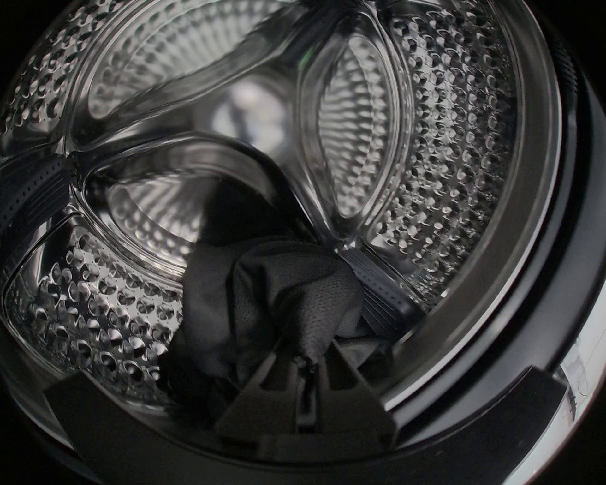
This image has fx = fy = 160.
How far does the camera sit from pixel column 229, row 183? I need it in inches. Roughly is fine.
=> The camera is 7 in from pixel column 229, row 183.
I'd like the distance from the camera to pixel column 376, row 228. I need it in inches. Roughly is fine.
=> Maybe 12 in.
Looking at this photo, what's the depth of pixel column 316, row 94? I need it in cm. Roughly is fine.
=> Estimated at 14 cm.
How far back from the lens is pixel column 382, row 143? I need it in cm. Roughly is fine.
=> It's about 23 cm away.
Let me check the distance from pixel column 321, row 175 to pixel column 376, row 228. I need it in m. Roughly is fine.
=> 0.16 m
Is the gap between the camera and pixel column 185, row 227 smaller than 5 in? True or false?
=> False.
